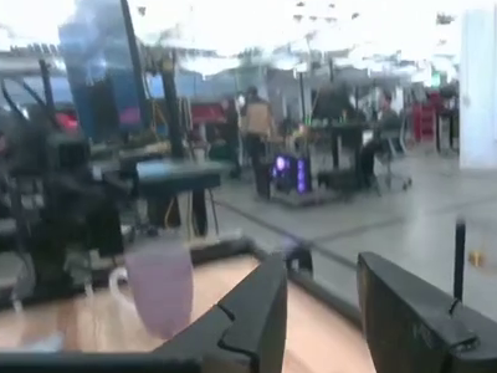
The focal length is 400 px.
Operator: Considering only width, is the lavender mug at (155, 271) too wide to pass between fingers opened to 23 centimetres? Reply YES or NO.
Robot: NO
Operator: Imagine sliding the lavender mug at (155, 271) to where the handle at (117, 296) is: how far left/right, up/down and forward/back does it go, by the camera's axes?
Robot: left: 11.2 centimetres; down: 6.9 centimetres; forward: 14.9 centimetres
